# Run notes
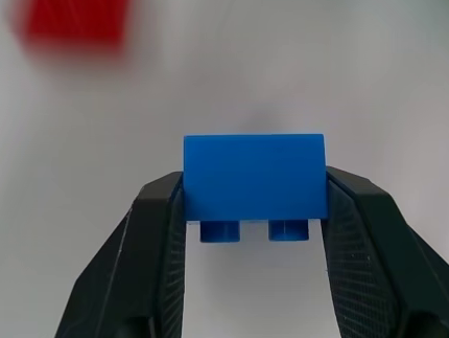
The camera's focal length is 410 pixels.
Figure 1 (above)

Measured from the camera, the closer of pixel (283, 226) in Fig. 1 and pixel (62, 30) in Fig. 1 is pixel (283, 226) in Fig. 1.
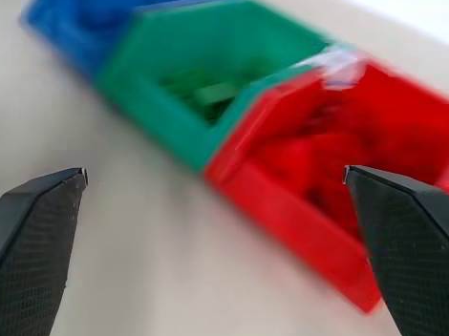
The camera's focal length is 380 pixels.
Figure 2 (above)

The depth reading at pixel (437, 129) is 292 millimetres.
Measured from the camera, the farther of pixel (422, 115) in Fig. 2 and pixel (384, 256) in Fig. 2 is pixel (422, 115) in Fig. 2.
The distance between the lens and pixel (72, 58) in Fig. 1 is 120 millimetres.
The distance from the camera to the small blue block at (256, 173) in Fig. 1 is 91 millimetres.
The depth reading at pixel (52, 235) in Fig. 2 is 77 millimetres.
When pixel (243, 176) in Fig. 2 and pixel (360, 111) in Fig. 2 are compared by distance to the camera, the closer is pixel (243, 176) in Fig. 2.
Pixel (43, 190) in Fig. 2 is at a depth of 74 millimetres.
